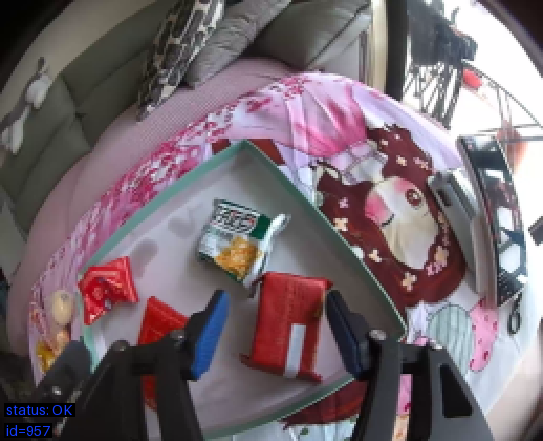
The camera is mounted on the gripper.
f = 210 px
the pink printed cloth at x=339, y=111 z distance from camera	24.3 cm
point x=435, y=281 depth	13.3 cm
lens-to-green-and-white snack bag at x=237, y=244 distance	15.5 cm
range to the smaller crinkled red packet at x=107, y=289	15.6 cm
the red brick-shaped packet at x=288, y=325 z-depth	11.9 cm
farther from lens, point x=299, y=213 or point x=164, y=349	point x=299, y=213
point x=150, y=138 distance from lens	33.7 cm
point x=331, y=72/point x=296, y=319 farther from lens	point x=331, y=72
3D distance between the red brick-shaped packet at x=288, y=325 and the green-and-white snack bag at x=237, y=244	7.1 cm
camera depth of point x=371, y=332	7.4 cm
